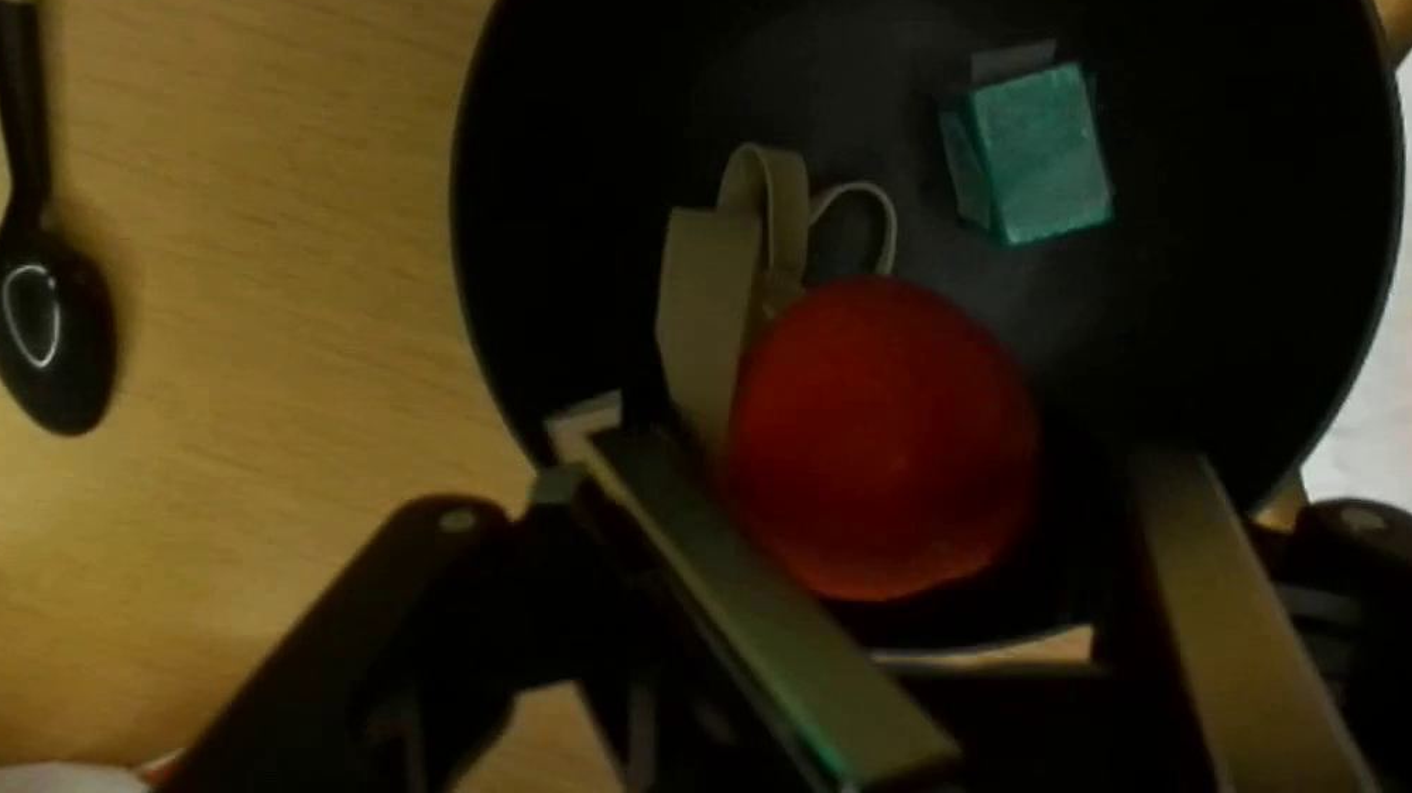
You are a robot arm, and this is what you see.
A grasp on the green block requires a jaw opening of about 3.0 centimeters.
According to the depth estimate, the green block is 21.4 centimeters from the camera.
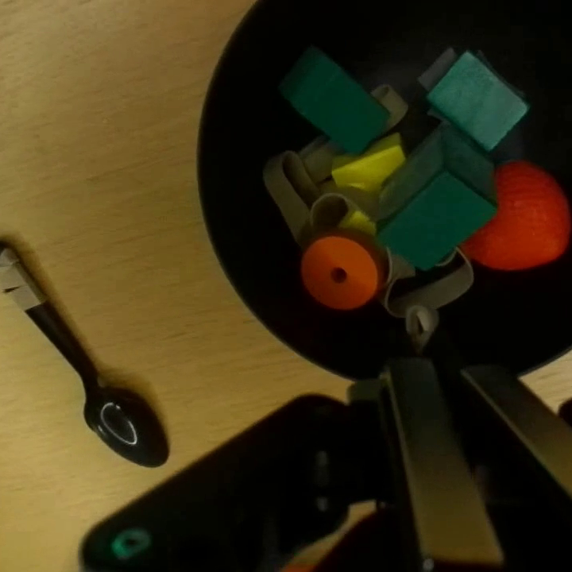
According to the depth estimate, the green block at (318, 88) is 23.0 centimeters from the camera.
